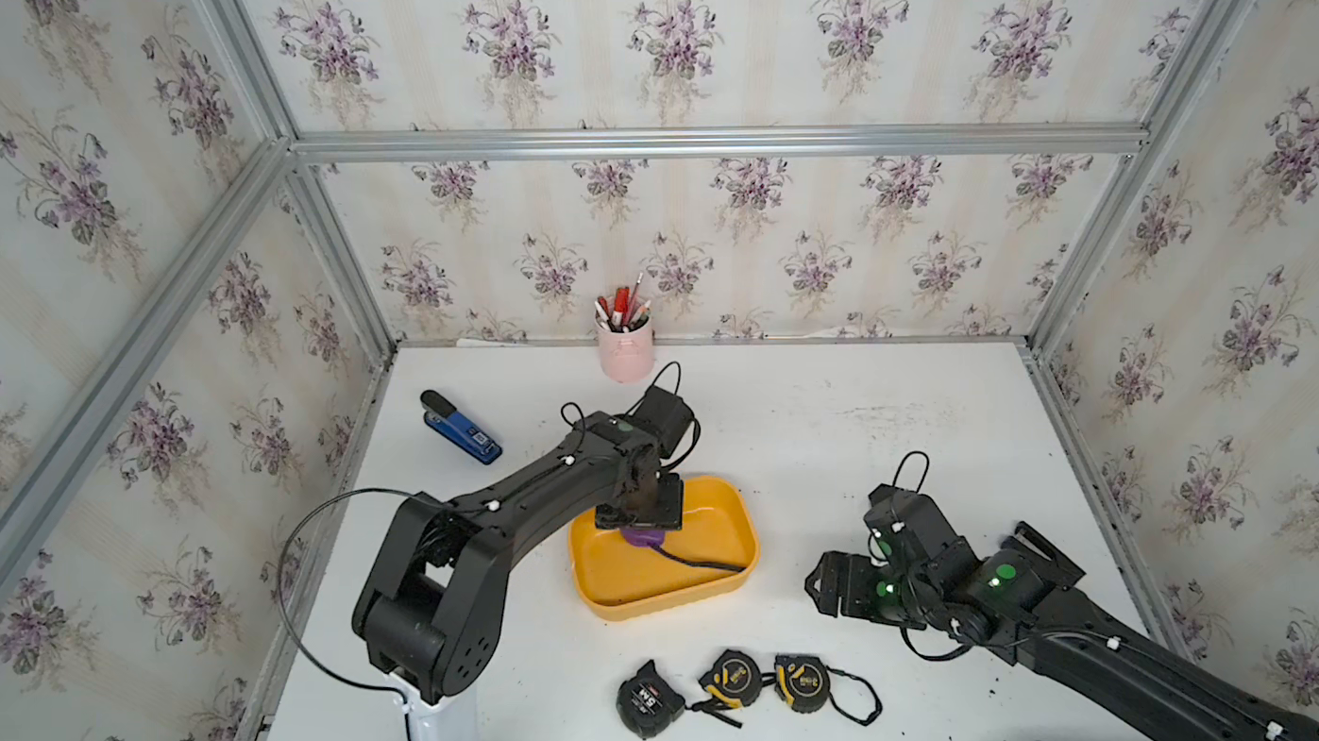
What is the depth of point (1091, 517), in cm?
102.3
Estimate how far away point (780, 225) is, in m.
1.103
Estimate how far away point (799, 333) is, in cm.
126.6
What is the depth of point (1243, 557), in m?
0.858
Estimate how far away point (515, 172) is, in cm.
103.1
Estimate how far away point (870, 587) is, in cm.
71.4
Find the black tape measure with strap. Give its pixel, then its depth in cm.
(648, 705), 80.0 cm
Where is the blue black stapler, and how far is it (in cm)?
(441, 415), 106.8 cm
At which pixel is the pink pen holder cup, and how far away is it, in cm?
(627, 355), 112.1 cm
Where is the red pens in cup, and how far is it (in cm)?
(624, 314), 114.0 cm
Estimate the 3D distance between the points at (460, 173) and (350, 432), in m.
0.474
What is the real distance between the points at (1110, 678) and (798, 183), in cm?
78.4
